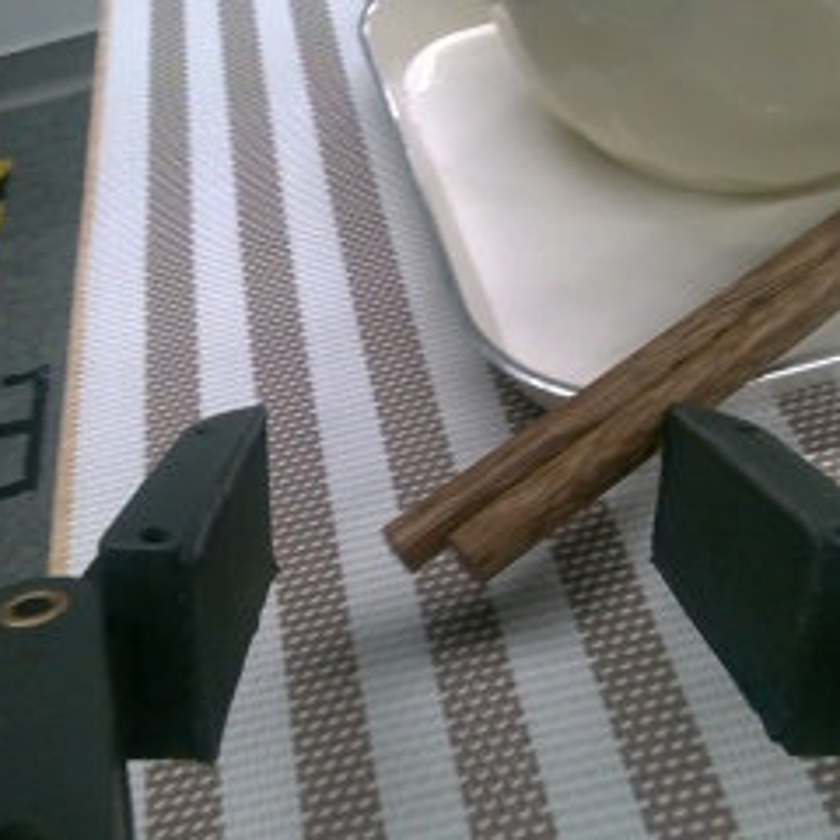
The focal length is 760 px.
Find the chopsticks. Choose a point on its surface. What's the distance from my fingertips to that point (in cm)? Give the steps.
Where the fingertips would meet: at (454, 470), depth: about 11.4 cm
Chopsticks: at (729, 344), depth: about 9.6 cm
Forward = object depth - fingertip depth = 9.6 - 11.4 = -1.8 cm
Right of the fingertips: about 3.4 cm
Down from the fingertips: about -1.7 cm
Distance = sqrt(forward^2 + right^2 + down^2) = sqrt((-1.8)^2 + 3.4^2 + (-1.7)^2) = 4.2 cm
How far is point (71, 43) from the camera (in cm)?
141.5
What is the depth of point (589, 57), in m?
0.127
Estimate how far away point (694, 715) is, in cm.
10.5
